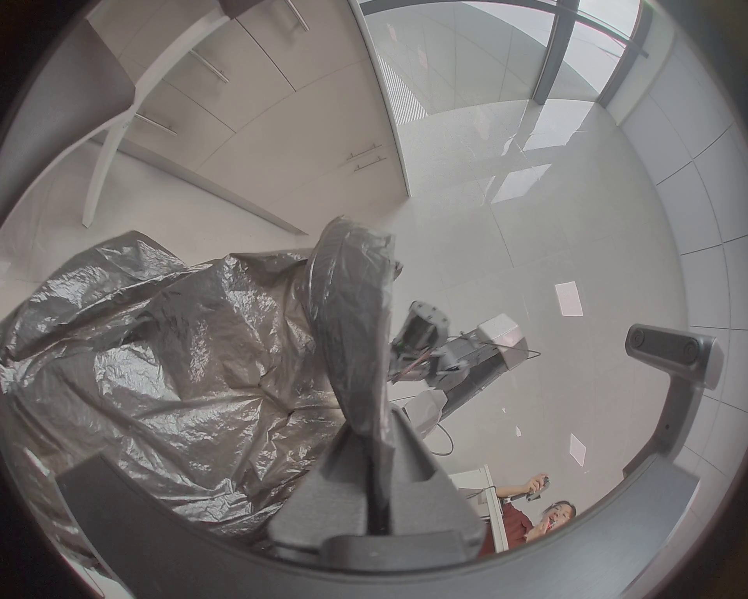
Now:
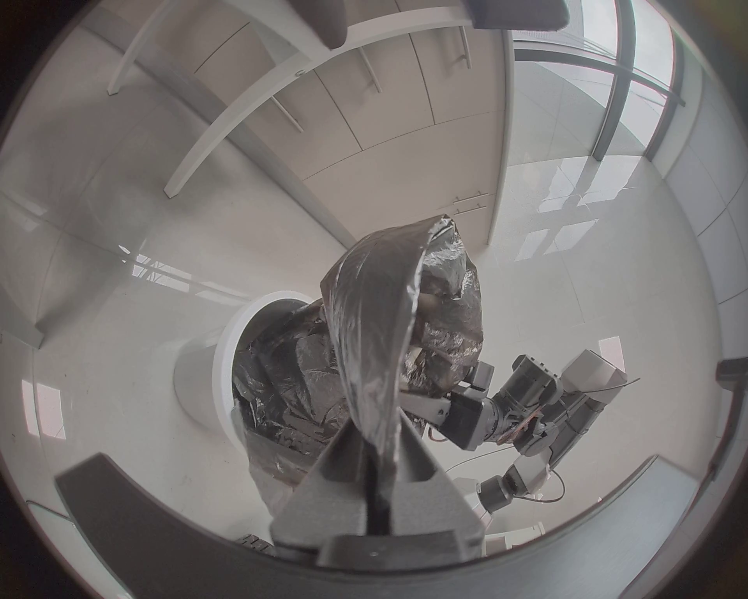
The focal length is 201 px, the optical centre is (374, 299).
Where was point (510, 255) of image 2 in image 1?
[432, 205]
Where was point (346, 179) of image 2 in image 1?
[232, 160]
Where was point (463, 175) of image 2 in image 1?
[348, 131]
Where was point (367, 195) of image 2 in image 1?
[259, 169]
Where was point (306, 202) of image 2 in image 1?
[209, 186]
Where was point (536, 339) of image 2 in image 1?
[461, 287]
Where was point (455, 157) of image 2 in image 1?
[331, 115]
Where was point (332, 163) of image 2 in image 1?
[214, 151]
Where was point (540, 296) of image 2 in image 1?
[464, 244]
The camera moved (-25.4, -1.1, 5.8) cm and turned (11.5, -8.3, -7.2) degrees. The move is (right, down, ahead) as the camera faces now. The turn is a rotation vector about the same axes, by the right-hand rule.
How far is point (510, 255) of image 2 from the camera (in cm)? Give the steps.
In image 1: (432, 205)
Lens distortion: too large to triangulate
Depth by eye ≈ 101.5 cm
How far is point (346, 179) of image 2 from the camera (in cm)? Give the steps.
In image 1: (232, 160)
Lens distortion: too large to triangulate
Depth by eye ≈ 61.1 cm
